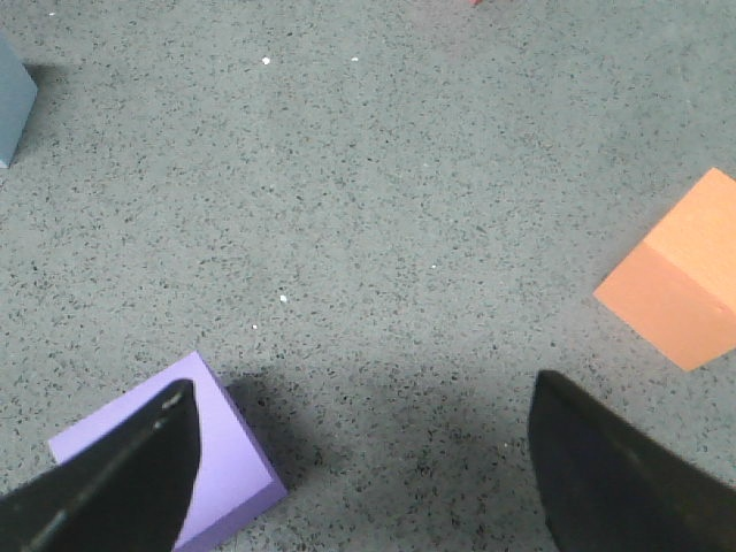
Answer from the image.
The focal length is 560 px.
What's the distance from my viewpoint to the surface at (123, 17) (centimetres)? The surface at (123, 17) lies at roughly 38.5 cm from the camera.
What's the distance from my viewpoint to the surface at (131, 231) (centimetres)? The surface at (131, 231) lies at roughly 31.5 cm from the camera.
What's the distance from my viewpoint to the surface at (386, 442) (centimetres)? The surface at (386, 442) lies at roughly 27.1 cm from the camera.
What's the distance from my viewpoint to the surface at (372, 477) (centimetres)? The surface at (372, 477) lies at roughly 26.4 cm from the camera.
